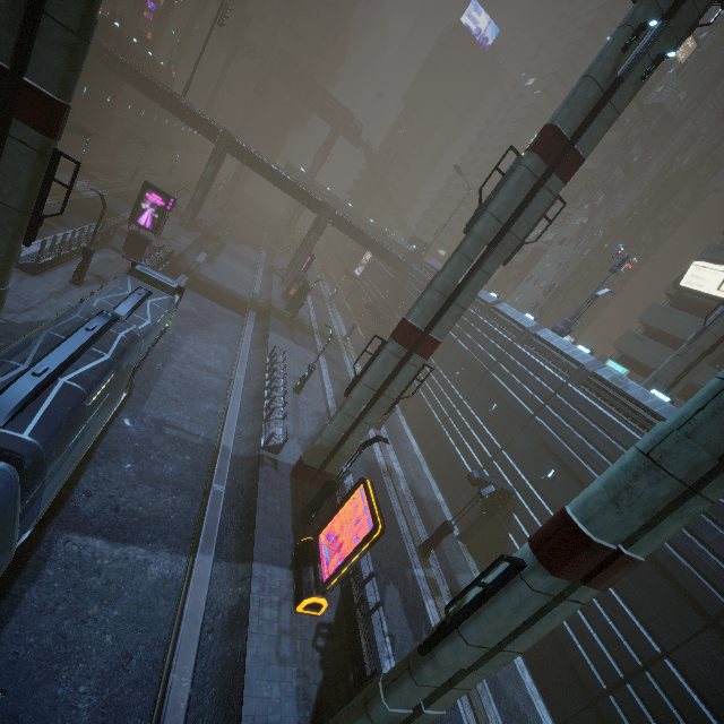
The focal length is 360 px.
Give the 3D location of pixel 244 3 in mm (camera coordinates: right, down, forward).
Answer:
(-20397, -62373, 63062)

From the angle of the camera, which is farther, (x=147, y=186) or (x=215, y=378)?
(x=147, y=186)

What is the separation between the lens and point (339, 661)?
41.9 feet

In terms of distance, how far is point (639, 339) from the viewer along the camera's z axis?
104 ft

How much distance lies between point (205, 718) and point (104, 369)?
10.9 meters

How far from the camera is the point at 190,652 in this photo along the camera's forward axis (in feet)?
35.4

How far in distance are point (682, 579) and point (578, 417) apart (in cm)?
850

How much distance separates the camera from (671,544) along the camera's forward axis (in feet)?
50.6

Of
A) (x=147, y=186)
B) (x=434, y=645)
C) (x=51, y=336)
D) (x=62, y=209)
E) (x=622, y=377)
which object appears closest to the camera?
(x=434, y=645)

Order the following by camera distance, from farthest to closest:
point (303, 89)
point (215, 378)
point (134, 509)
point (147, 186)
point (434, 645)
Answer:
point (303, 89), point (147, 186), point (215, 378), point (134, 509), point (434, 645)

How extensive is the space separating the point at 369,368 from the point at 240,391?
34.2ft

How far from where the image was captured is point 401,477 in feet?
84.3

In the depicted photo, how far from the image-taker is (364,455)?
2530 cm

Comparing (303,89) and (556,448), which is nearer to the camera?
(556,448)

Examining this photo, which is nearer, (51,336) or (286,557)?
(51,336)

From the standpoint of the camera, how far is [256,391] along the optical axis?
24828 mm

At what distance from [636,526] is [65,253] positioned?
2988 centimetres

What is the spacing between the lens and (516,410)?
24.9 meters

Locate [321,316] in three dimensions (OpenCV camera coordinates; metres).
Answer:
(-5.32, -6.07, 48.00)

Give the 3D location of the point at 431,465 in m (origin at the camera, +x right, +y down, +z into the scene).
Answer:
(5.70, 8.48, 29.67)

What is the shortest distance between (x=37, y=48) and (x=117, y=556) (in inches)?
606

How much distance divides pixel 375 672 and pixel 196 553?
7374mm

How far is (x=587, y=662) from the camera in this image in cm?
1595
